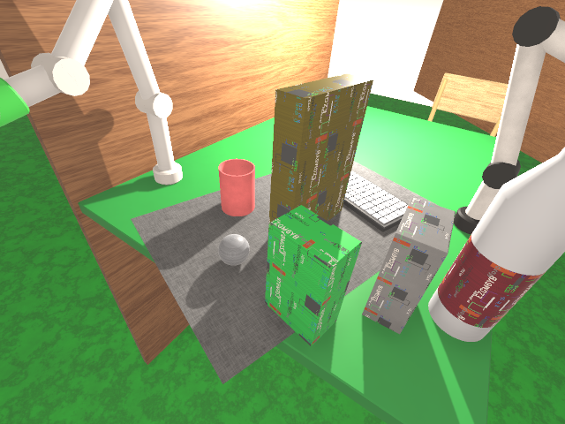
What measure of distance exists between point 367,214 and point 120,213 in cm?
55.2

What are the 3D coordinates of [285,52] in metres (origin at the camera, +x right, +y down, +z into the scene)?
(0.012, -0.602, 1.070)

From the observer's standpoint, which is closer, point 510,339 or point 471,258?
point 471,258

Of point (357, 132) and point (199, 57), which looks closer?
point (357, 132)

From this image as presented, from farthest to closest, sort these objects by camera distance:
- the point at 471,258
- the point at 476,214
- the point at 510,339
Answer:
1. the point at 510,339
2. the point at 476,214
3. the point at 471,258

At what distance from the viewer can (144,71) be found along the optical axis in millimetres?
562

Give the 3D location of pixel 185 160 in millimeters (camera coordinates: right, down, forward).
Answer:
(-283, -151, 829)

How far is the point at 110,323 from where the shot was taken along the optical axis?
1213 mm

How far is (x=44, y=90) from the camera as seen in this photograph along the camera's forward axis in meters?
0.417

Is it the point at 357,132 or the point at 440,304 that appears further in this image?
the point at 357,132

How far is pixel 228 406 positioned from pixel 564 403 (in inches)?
50.25

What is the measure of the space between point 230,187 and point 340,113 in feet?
0.862

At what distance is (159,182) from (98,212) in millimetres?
153

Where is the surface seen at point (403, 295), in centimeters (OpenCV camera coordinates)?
(16.9, 11.6, 39.4)

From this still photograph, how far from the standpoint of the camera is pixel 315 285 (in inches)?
13.45

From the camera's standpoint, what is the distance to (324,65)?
136.7 cm

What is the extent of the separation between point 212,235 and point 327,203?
25.0 centimetres

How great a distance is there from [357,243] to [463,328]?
23.7 centimetres

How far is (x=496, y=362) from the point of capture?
3.918ft

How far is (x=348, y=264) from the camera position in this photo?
0.346 m

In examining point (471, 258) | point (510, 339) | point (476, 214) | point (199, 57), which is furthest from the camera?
point (510, 339)

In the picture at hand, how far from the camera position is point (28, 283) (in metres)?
1.341

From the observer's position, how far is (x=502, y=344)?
126.0 centimetres
